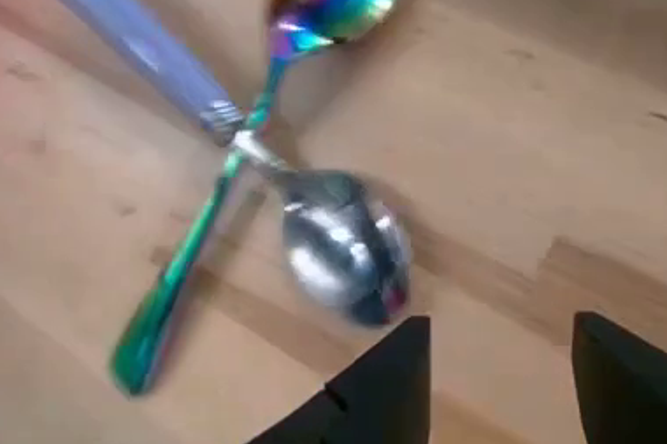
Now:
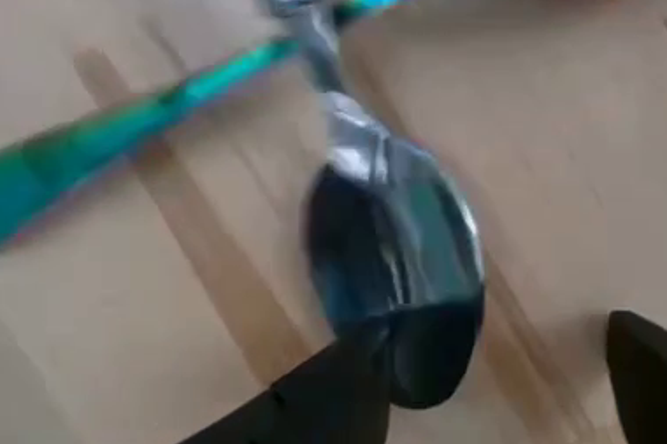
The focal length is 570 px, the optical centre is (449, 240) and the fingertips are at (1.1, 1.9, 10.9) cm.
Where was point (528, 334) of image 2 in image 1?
[497, 268]
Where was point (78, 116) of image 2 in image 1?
[151, 284]
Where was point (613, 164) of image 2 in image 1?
[446, 122]
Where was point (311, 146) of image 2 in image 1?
[279, 216]
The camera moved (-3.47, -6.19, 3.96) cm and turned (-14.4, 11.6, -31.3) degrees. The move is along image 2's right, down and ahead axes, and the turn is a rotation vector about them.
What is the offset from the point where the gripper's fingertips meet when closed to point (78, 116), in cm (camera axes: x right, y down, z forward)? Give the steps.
In image 1: (151, 284)
Lens distortion: small
With the camera's turn undone = (151, 284) rotated by (14.4, -11.6, 31.3) degrees = (36, -89)
Disparity in y = -89 - 116 = -205 px
Pixels from centre = -89 - 240 = -329 px
Depth = (focal length * move down - pixels from centre * move ahead) / disparity = (570 * (-6.19) - (-329) * 3.96) / (-205) = (-3528.3 - (-1302.84)) / (-205) = -2225.46 / (-205) = 10.9 cm
Right of the camera = (x - centre x) * depth / focal length = (78 - 449) * 10.9 / 570 = -7.1 cm
Down from the camera = (y - centre y) * depth / focal length = (116 - 240) * 10.9 / 570 = -2.4 cm
Offset = (right, down, depth) - fingertips = (-7.1, -2.4, 10.9) - (1.1, 1.9, 10.9) = (-8.2, -4.3, 0.0) cm
Between the fingers? no
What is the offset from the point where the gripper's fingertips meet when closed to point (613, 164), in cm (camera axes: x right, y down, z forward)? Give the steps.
In image 1: (446, 122)
Lens distortion: small
With the camera's turn undone = (446, 122) rotated by (14.4, -11.6, 31.3) degrees = (439, -49)
Disparity in y = -49 - 164 = -213 px
Pixels from centre = -49 - 240 = -289 px
Depth = (focal length * move down - pixels from centre * move ahead) / disparity = (570 * (-6.19) - (-289) * 3.96) / (-213) = (-3528.3 - (-1144.44)) / (-213) = -2383.86 / (-213) = 11.2 cm
Right of the camera = (x - centre x) * depth / focal length = (613 - 449) * 11.2 / 570 = 3.2 cm
Down from the camera = (y - centre y) * depth / focal length = (164 - 240) * 11.2 / 570 = -1.5 cm
Offset = (right, down, depth) - fingertips = (3.2, -1.5, 11.2) - (1.1, 1.9, 10.9) = (2.1, -3.4, 0.3) cm
Between the fingers? no
